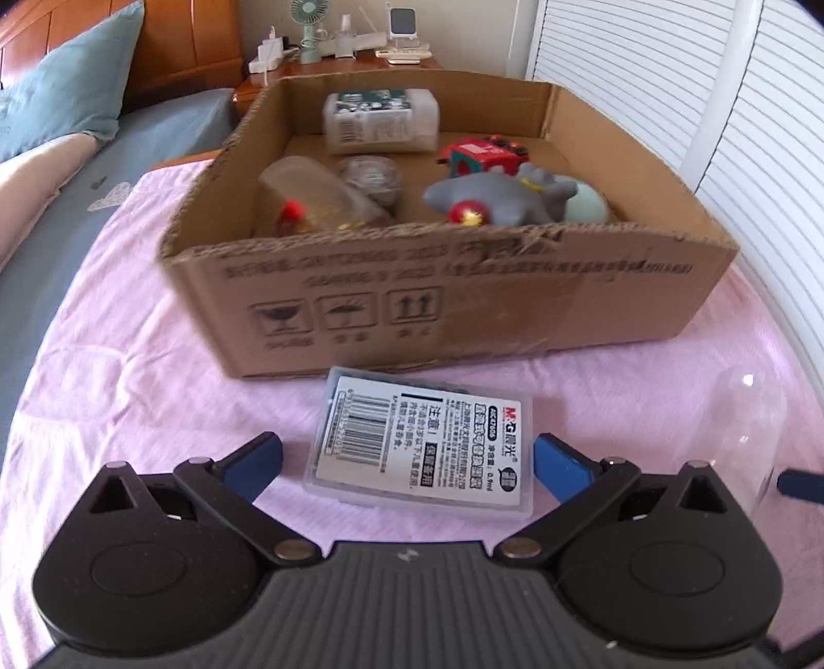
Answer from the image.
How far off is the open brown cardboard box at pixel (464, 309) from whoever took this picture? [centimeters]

14.4

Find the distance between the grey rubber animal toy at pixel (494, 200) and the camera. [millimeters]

150

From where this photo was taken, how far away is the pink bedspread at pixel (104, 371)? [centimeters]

16.4

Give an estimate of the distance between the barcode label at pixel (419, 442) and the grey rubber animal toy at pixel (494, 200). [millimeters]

103

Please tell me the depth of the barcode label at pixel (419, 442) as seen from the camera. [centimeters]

14.4

